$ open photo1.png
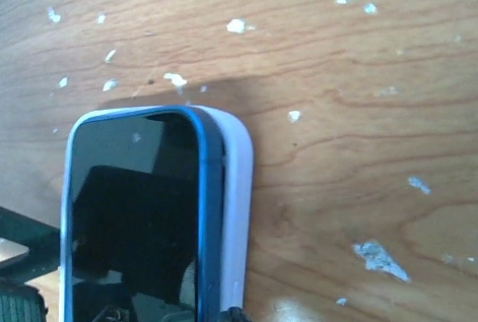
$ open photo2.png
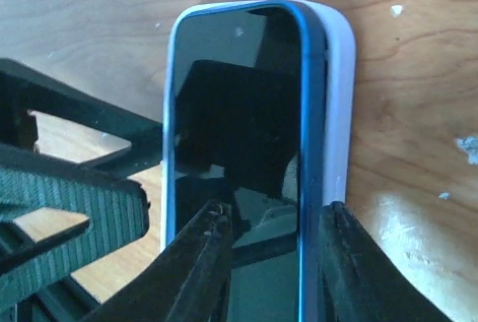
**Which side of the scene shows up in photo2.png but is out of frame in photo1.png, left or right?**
left

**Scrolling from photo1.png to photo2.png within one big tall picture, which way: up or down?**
down

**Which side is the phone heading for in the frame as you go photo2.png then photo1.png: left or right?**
left

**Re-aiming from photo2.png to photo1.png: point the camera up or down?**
up

